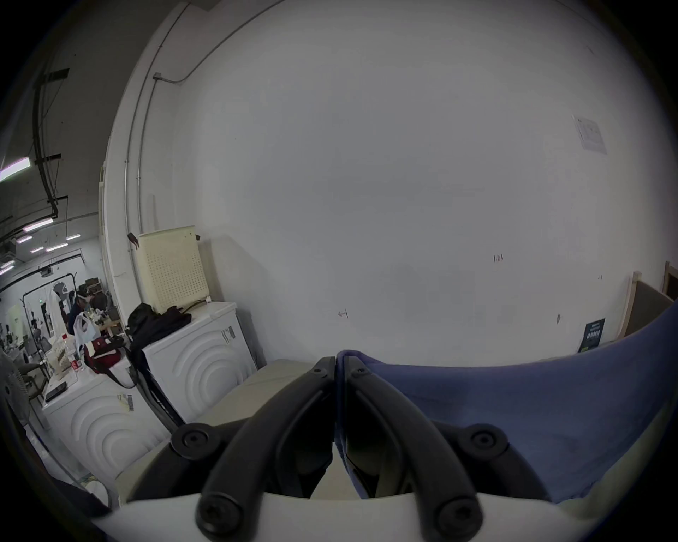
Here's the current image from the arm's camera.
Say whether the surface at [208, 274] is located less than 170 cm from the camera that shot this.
Yes.
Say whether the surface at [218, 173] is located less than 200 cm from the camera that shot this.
Yes.
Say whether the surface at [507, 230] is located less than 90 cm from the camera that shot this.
Yes.
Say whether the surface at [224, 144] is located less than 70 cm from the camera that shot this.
No.
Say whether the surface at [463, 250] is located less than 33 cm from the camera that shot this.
No.
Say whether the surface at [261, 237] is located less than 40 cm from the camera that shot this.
No.
